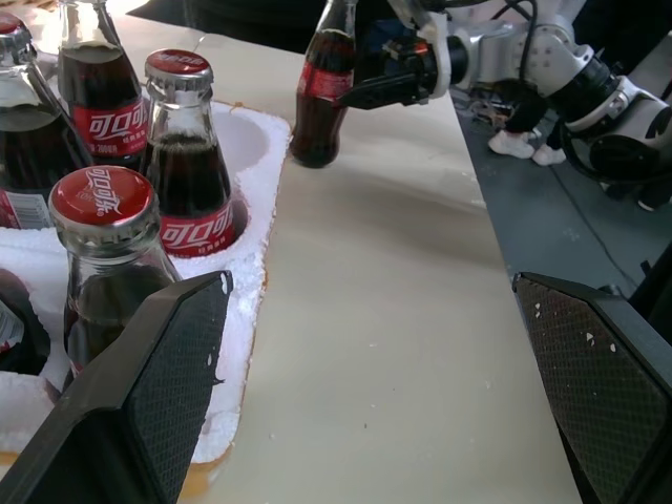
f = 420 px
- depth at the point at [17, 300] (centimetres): 17.7
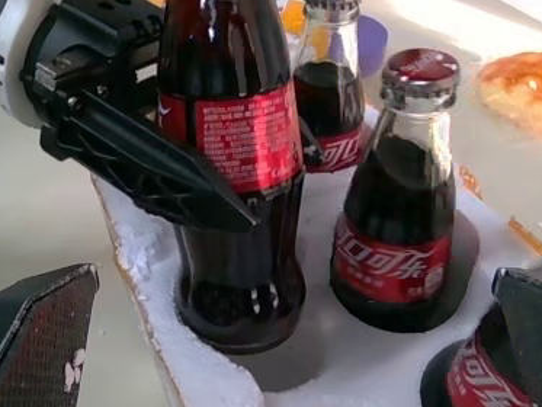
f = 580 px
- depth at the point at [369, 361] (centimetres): 24.6
